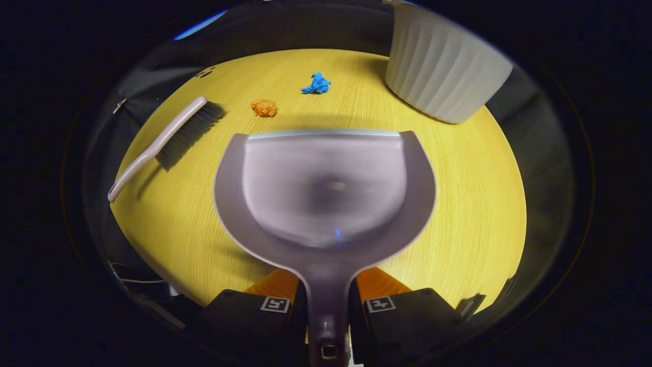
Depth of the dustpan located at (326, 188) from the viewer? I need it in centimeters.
16cm

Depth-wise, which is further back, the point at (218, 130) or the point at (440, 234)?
The point at (218, 130)

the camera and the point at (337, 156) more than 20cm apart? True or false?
False

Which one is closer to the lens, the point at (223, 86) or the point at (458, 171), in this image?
The point at (458, 171)

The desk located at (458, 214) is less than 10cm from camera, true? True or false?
False

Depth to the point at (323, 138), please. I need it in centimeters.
17cm

